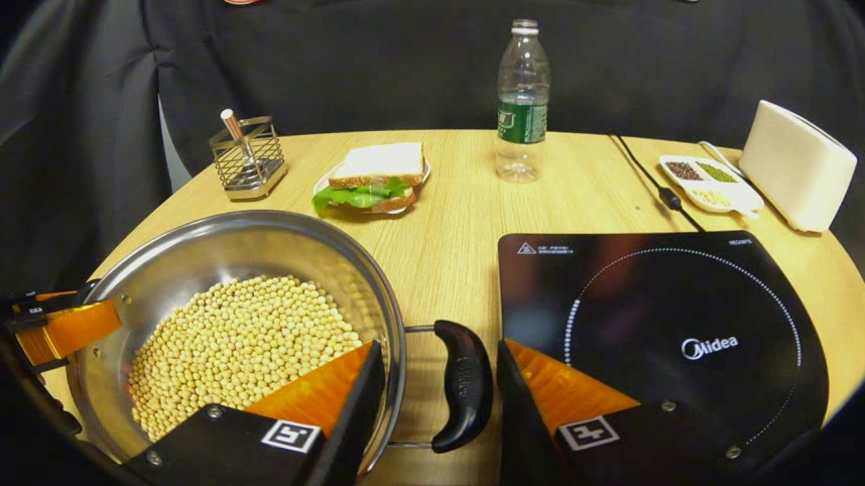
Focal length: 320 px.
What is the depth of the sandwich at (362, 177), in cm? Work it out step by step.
Physical size ~ 12.0 cm
Edges: (328, 179), (423, 176)
Size in the image = sqrt((423 - 328)**2 + (179 - 176)**2) = 95 px
Depth = focal length * physical size / size in the image = 320 * 12.0 / 95 = 40.4 cm
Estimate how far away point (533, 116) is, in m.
0.359
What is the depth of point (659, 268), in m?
0.203
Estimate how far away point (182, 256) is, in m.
0.218
